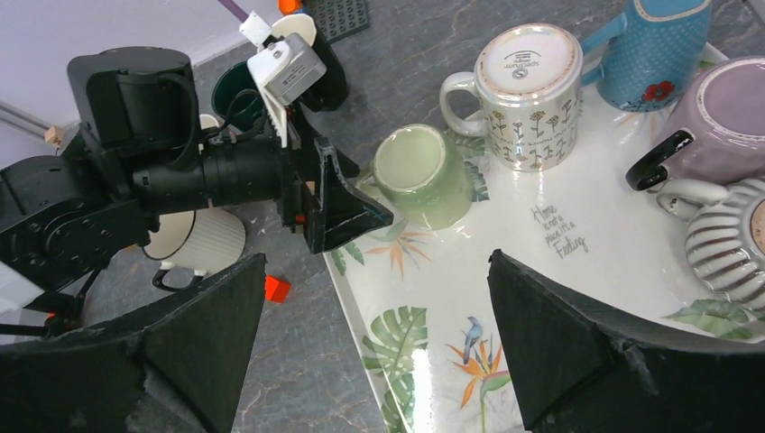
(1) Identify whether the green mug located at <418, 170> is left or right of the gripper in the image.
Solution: Confirmed: right.
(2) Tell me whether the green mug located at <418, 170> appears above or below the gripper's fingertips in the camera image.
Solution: The green mug located at <418, 170> appears above the gripper's fingertips in the camera image.
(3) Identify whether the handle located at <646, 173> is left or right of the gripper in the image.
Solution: Confirmed: right.
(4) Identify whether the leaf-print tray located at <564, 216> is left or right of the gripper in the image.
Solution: Confirmed: right.
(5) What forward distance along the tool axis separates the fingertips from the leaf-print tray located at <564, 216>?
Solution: It's 6.3 inches.
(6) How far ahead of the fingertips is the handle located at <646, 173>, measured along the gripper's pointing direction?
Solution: That'd be 6.0 inches.
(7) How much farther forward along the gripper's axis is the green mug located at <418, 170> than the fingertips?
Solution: 7.0 inches or so.
